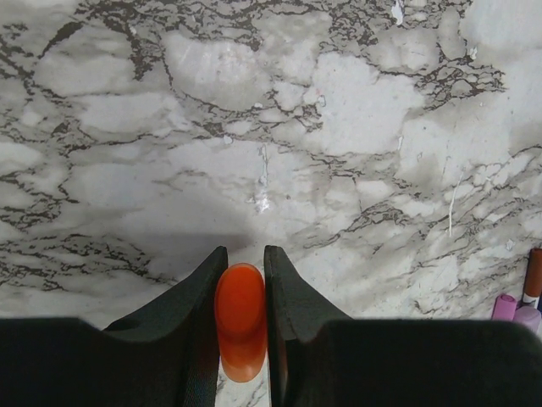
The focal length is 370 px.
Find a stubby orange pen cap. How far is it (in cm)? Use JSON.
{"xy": [240, 320], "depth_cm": 10.3}
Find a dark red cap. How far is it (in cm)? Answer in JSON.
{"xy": [537, 264], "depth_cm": 27.2}
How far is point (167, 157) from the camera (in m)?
0.131
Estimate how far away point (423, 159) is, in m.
0.190
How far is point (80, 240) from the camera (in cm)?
12.7
